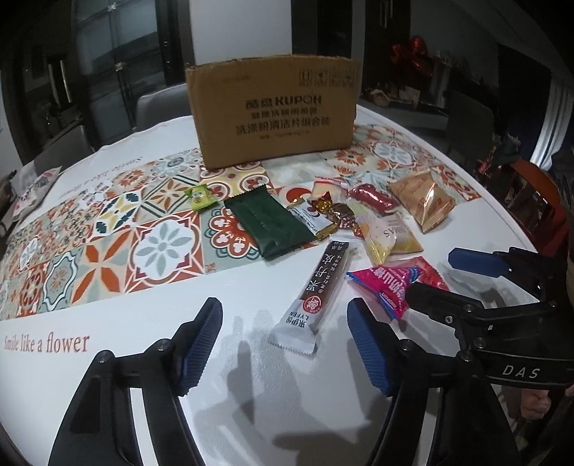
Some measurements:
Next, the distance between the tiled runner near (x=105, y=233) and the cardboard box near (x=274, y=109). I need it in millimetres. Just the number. 275
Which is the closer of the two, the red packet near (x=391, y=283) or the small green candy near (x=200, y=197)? red packet
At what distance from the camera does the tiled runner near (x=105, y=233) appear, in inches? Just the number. 8.8
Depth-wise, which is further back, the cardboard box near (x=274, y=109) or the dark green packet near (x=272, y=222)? cardboard box
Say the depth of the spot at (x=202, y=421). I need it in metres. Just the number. 0.100
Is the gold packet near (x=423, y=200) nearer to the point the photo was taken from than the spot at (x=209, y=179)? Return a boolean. true
